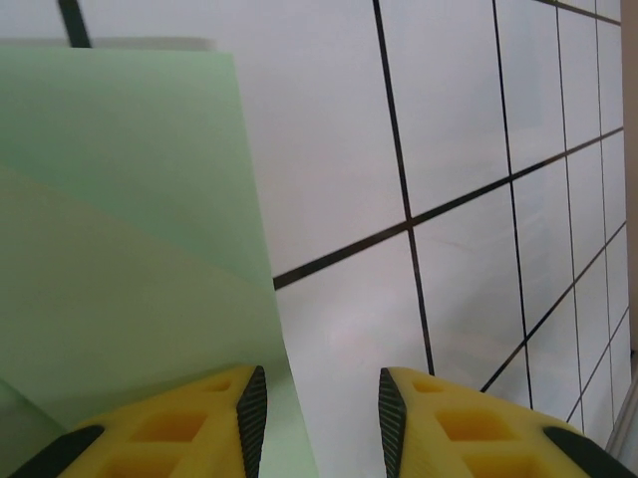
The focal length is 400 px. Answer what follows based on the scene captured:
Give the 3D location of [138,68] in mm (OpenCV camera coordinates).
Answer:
(-38, -37, 84)

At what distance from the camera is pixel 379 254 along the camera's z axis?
0.143 metres

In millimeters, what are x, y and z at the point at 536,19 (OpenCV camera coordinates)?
(135, -137, 240)

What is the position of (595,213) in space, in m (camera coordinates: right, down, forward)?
(0.243, -0.024, 0.341)

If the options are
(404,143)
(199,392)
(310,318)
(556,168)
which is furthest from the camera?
(556,168)

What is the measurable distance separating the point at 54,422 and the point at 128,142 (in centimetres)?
5.8

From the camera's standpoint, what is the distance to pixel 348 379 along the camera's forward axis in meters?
0.134

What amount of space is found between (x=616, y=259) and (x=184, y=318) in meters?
0.456

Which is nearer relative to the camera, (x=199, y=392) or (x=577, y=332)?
(x=199, y=392)

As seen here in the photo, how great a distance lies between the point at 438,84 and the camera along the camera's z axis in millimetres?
167

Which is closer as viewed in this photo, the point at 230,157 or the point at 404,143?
the point at 230,157

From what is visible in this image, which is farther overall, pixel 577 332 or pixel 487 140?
pixel 577 332

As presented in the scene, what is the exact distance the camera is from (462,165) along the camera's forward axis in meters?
0.182

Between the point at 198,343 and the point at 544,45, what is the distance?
277 mm

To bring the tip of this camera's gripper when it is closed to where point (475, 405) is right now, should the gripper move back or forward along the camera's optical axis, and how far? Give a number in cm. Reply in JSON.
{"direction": "back", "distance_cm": 2.4}

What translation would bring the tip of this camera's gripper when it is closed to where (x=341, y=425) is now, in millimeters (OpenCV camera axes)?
(7, 28, 39)

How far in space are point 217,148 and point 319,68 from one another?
0.048m

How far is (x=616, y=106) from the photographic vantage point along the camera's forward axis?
0.381m

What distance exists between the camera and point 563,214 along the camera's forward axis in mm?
283

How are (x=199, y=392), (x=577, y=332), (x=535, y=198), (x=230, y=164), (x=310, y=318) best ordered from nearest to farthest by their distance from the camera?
1. (x=199, y=392)
2. (x=230, y=164)
3. (x=310, y=318)
4. (x=535, y=198)
5. (x=577, y=332)

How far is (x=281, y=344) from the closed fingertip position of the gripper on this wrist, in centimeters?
2.0

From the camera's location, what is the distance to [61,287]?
7.4cm

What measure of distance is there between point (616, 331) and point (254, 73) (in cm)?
46.5

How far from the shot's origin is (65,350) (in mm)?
74

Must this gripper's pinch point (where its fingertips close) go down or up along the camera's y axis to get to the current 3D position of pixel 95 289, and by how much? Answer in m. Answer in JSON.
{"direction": "up", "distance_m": 0.025}

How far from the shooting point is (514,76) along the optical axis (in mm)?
219

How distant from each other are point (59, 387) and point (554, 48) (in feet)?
1.054
